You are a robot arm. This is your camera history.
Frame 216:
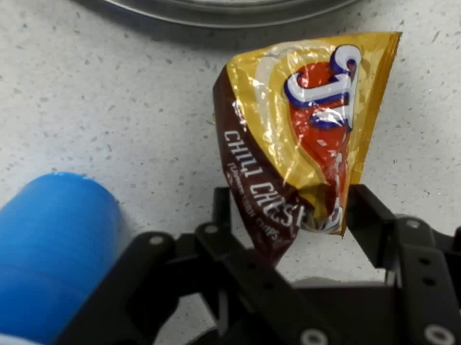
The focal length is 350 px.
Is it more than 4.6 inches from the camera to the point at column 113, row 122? yes
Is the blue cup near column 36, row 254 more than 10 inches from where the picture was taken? no
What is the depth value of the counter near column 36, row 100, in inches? ~7.1 inches
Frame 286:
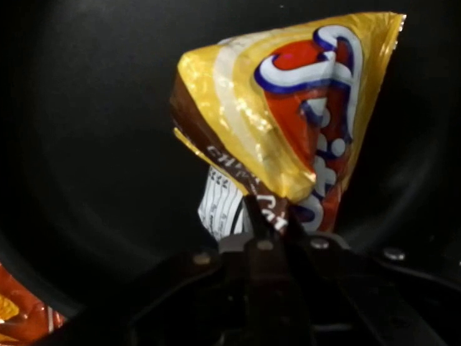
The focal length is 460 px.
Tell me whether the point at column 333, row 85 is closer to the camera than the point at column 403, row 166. yes
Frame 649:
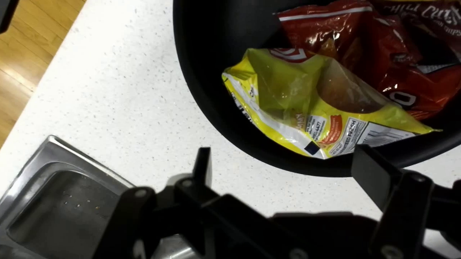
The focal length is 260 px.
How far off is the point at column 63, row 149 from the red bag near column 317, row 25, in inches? ~14.7 inches
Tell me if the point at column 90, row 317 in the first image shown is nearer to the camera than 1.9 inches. no
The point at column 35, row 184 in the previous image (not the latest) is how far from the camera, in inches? ~10.2 inches
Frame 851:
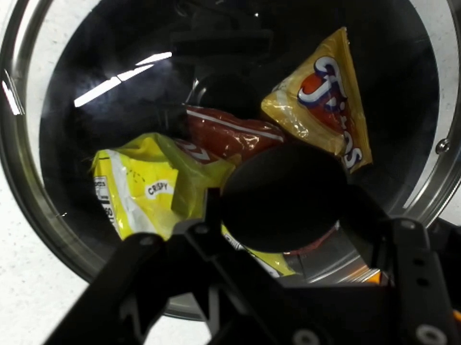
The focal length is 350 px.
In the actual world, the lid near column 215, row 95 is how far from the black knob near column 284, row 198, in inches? ~5.3 inches
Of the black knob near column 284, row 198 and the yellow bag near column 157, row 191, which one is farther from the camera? the yellow bag
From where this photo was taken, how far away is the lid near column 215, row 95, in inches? ~10.6 inches
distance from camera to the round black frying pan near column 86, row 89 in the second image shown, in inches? ~9.9 inches
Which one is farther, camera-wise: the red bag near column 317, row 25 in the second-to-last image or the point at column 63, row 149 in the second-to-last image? the point at column 63, row 149 in the second-to-last image
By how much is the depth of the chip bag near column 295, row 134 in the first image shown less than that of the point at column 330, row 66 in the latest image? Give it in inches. 3.9 inches
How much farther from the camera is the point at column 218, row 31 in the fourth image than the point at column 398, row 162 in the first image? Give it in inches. 1.3 inches
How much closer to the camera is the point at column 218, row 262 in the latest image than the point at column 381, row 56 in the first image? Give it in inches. 1.8 inches
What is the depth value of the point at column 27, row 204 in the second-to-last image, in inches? ~19.0 inches
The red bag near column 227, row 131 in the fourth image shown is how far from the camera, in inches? ~9.4 inches
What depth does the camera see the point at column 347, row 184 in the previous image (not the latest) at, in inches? ~13.9 inches
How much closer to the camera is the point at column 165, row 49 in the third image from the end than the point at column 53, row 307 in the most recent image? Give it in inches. 4.0 inches
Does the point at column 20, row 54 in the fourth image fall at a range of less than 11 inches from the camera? yes
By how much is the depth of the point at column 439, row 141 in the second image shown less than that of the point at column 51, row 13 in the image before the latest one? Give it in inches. 31.6 inches
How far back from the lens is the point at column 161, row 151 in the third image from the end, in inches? ~10.4 inches
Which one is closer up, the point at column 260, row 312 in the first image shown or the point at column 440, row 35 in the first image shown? the point at column 260, row 312 in the first image shown
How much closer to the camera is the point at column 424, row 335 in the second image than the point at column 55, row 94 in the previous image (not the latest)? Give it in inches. 9.6 inches
